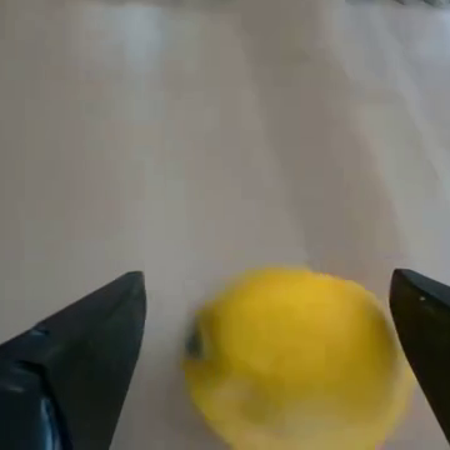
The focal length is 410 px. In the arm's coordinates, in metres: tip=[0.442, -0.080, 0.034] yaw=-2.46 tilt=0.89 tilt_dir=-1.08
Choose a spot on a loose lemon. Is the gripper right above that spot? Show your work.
Loose lemon: pixel (298, 356)
Where the gripper would land: (264, 292)
Offset right in the image ≈ 0.003 m
Offset up in the image ≈ -0.019 m
Image right, in the arm's axes = (cos(yaw), sin(yaw)) = (cos(-2.46), sin(-2.46)) = (-0.777, -0.630)
Image up, in the arm's axes = (-sin(yaw), cos(yaw)) = (0.630, -0.777)
Move = offset right × image right + offset up × image up = 0.003 × (-0.777, -0.630) + (-0.019) × (0.630, -0.777) = (-0.014, 0.013) m
Goal = tip + move = (0.442, -0.080) + (-0.014, 0.013) = (0.428, -0.067) m
Distance to move = √((-0.014)² + 0.013²) = 0.019 m
Lined up (within 0.02 m)? 0.019 < 0.02, so yes
